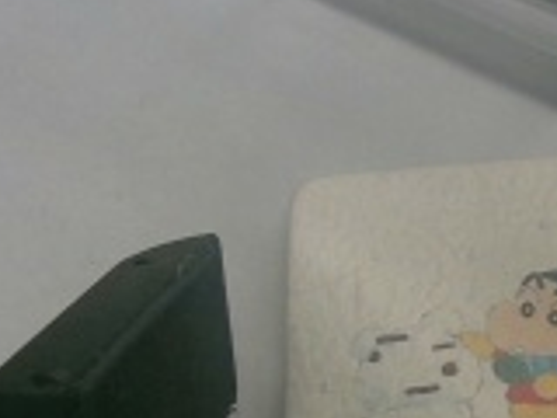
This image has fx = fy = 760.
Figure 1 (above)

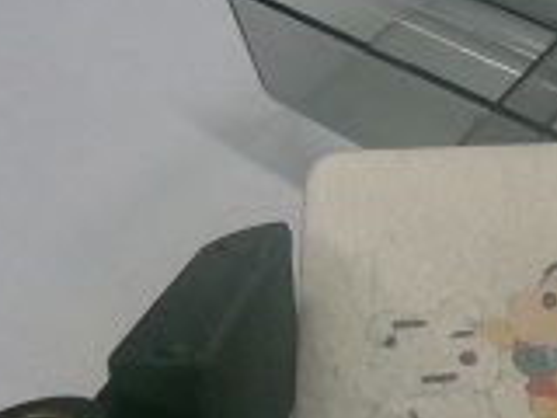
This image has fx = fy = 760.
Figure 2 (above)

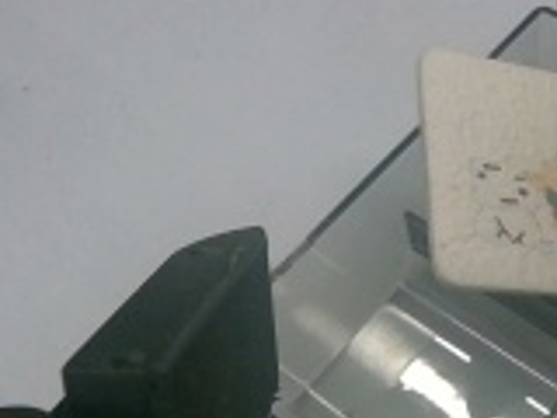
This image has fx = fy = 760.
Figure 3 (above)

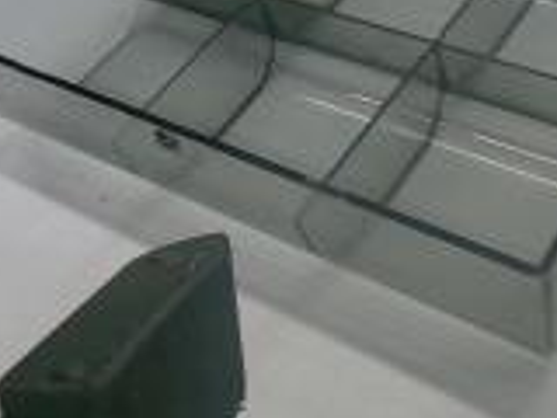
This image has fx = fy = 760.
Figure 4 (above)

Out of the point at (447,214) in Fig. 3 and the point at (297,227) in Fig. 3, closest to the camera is the point at (447,214) in Fig. 3.
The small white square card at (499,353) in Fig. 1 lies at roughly 98 millimeters from the camera.
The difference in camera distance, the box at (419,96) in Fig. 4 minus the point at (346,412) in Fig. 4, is 26 millimeters.
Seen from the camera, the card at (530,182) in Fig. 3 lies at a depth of 165 millimeters.
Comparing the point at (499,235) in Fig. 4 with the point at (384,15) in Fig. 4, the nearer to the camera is the point at (499,235) in Fig. 4.
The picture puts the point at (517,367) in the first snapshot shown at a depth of 96 millimeters.
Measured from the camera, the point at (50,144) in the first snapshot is 145 millimeters away.
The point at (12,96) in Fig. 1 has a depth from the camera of 153 millimeters.
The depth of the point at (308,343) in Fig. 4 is 181 millimeters.
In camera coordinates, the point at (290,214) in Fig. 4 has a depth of 169 millimeters.
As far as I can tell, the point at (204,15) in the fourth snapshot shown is 258 millimeters from the camera.
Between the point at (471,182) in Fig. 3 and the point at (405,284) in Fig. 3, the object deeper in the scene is the point at (405,284) in Fig. 3.
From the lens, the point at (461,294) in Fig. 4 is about 147 millimeters away.
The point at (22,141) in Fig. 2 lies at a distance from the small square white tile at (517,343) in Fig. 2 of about 175 millimeters.
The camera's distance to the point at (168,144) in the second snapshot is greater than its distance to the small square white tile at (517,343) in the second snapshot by 131 millimeters.
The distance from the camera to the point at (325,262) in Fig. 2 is 95 millimeters.
